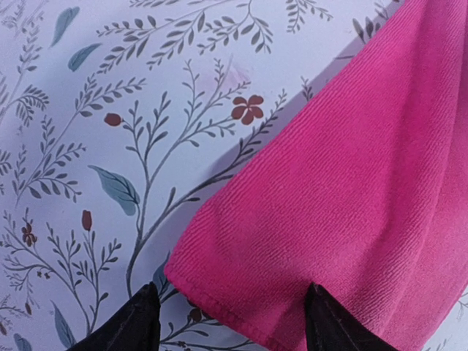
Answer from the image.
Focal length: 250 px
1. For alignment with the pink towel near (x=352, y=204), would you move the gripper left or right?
right
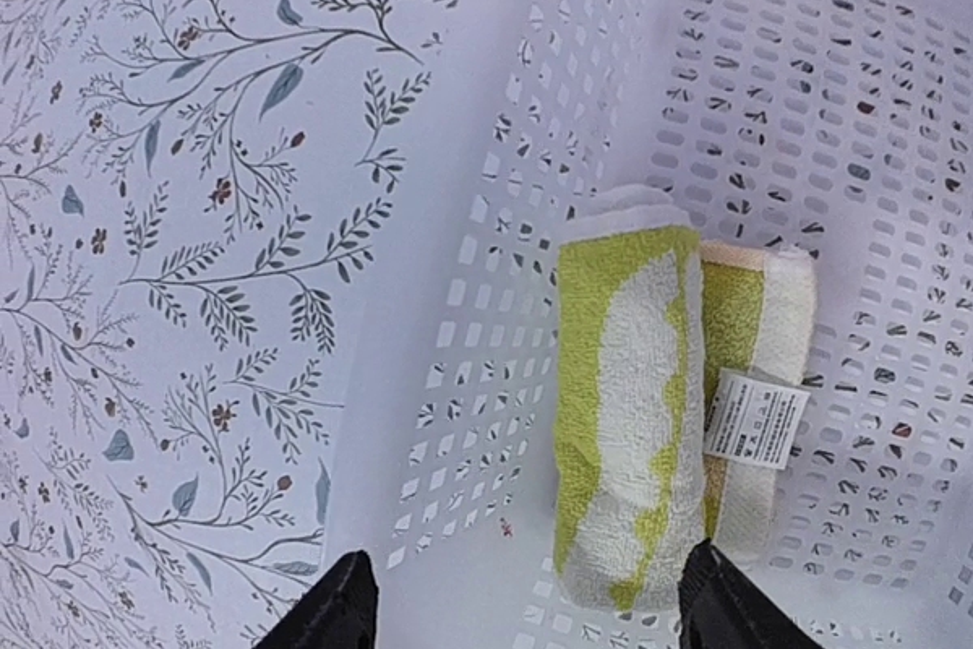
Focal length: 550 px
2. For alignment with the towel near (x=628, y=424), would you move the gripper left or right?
right
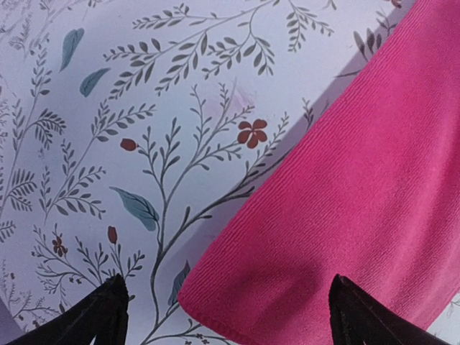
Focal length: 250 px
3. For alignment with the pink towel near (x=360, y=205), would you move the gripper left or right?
right
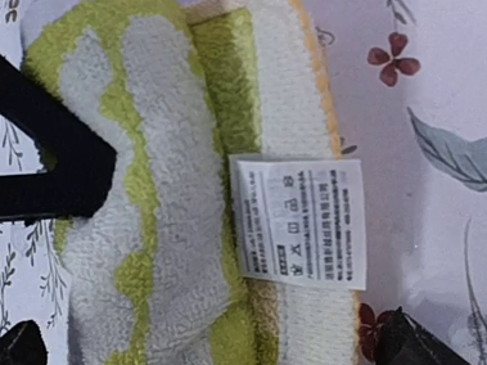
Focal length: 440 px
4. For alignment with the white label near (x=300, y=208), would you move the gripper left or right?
right
